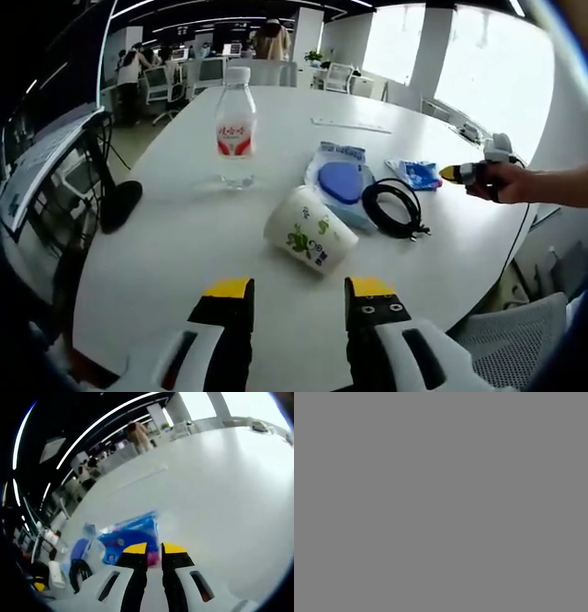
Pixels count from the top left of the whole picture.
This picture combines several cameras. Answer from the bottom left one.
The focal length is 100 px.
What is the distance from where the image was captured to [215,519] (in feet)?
0.43

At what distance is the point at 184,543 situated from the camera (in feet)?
0.43

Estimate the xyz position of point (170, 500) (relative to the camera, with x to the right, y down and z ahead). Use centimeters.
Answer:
(4.3, 0.1, 21.8)

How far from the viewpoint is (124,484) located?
0.44 meters

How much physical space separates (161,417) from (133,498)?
17.659 ft

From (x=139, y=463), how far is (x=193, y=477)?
0.48 meters

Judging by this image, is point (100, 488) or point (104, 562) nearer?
point (104, 562)

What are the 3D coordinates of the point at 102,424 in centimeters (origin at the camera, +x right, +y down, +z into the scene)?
(-223.1, -346.3, 303.1)

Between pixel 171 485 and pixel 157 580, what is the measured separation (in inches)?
8.74

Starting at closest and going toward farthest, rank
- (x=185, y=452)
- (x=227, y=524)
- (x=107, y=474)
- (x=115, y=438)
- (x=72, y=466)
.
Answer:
(x=227, y=524)
(x=185, y=452)
(x=107, y=474)
(x=115, y=438)
(x=72, y=466)

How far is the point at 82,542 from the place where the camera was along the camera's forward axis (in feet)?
0.75

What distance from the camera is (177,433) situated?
2379 millimetres

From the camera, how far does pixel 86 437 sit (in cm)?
302.0

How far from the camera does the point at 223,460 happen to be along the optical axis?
232 mm

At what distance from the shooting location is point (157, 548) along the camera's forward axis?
13.5 cm

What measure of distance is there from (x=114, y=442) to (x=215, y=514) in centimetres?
351.6

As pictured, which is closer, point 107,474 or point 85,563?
point 85,563
